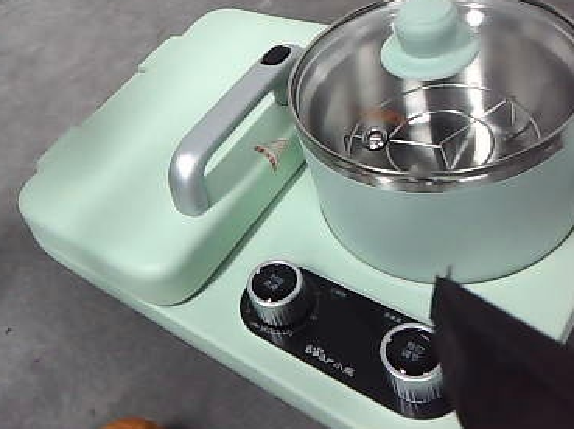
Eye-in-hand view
Q1. When the chrome handle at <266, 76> is moved to the pot at <397, 76>, does it go right or left in the photo?
A1. right

Q2. Must the lid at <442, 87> go left or right to be in the horizontal centre of the picture?
A2. left

Q3. If the camera-carrying gripper advances 180 millimeters, do the fingertips travel past the point even with the pot at <397, 76>?
A3. no

